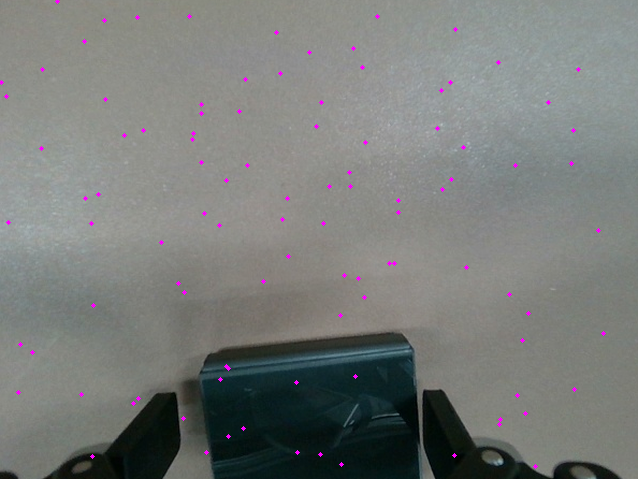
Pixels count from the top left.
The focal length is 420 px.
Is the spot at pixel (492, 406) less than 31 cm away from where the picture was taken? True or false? True
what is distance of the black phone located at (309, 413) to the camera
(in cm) Approximately 13.2 cm
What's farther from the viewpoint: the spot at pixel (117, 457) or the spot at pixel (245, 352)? The spot at pixel (245, 352)
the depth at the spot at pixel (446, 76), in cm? Approximately 14.2 cm
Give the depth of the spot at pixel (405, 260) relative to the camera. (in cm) Approximately 14.7 cm
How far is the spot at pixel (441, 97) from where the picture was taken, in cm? Approximately 14.2 cm
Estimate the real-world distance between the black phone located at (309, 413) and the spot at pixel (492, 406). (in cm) Approximately 7.2 cm
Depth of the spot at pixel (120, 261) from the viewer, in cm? Approximately 14.2 cm
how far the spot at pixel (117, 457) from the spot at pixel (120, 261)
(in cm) Approximately 6.1 cm
